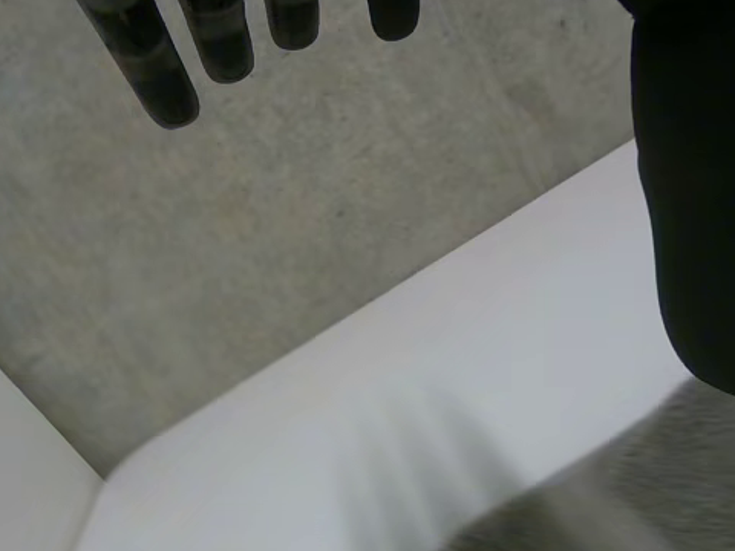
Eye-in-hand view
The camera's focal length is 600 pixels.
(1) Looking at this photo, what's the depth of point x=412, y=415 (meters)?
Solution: The camera is 0.481 m from point x=412, y=415.
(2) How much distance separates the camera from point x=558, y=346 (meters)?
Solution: 0.454 m or so.
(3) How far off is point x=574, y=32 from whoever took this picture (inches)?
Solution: It's about 24.7 in away.
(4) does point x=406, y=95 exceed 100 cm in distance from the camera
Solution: no
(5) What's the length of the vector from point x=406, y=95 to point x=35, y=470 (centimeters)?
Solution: Best guess: 49.9 cm.
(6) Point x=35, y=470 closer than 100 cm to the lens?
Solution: yes
